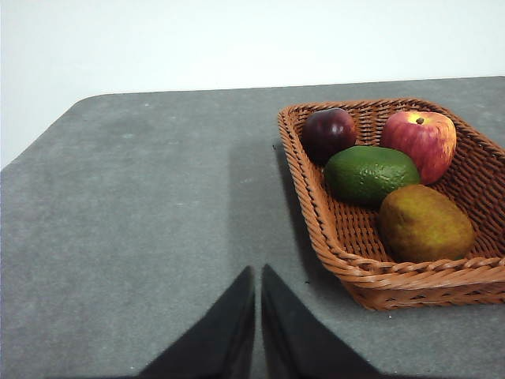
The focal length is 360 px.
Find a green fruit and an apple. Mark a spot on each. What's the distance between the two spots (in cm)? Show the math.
Green fruit: pixel (361, 174), depth ≈ 31.3 cm
Apple: pixel (423, 134), depth ≈ 33.2 cm
Offset across the image ≈ 7.2 cm
Depth offset = 33.2 - 31.3 = 1.9 cm
Straight-line distance = √(offset across the image² + depth offset²) = √(7.2² + 1.9²) = 7.4 cm
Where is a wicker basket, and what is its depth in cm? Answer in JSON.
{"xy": [476, 167], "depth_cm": 33.5}
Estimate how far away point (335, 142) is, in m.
0.378
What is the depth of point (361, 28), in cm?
65.7
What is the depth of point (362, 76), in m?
0.705
